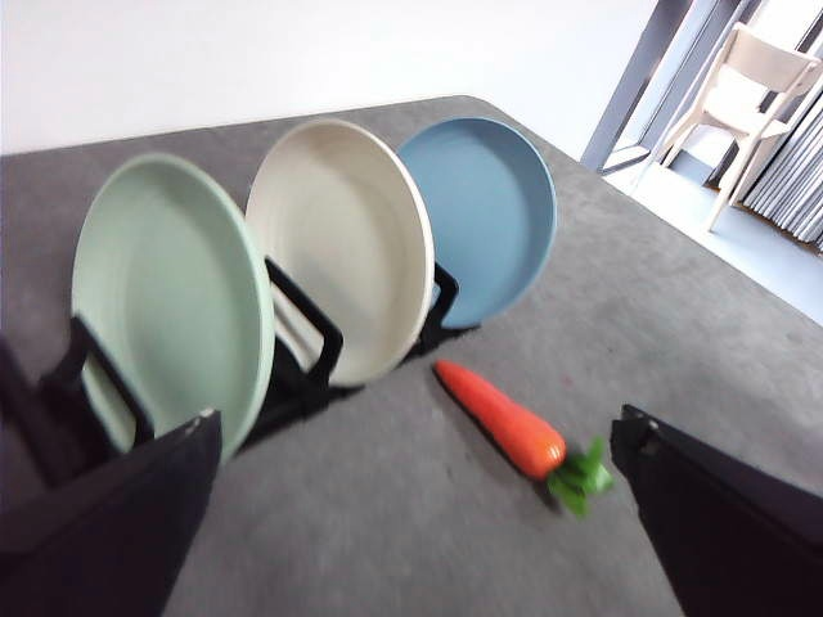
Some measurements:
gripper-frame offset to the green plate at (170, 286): 17.5 centimetres left / 5.6 centimetres down / 27.3 centimetres forward
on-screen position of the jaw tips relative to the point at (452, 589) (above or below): above
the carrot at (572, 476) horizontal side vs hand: right
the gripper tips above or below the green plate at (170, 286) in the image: below
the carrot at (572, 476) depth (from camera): 46.8 centimetres
